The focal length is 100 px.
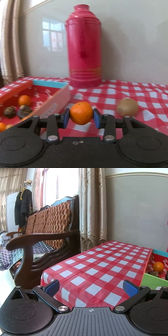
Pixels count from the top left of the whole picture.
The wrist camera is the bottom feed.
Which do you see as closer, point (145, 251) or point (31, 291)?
point (31, 291)

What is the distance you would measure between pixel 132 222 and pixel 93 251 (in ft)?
1.24

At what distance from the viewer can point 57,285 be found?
12.4cm

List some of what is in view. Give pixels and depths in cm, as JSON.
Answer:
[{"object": "chair", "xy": [42, 240], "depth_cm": 58.3}]

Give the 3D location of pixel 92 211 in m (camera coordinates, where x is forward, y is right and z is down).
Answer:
(0.636, 0.056, -0.289)

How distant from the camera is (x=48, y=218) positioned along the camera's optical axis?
107.2cm

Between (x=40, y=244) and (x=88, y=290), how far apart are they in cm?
95.9

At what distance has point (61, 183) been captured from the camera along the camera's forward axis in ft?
3.69

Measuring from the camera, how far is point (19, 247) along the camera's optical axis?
0.47 m

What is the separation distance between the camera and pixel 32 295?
0.265 ft

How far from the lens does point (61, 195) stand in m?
1.20

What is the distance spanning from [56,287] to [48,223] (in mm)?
1076

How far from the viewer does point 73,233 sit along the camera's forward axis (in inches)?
30.05

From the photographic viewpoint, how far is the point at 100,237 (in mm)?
717

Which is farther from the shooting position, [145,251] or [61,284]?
[145,251]

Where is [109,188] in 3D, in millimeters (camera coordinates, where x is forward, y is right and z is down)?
(631, 190, -512)

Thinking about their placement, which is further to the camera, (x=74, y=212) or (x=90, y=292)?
(x=74, y=212)

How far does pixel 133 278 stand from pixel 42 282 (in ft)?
1.05
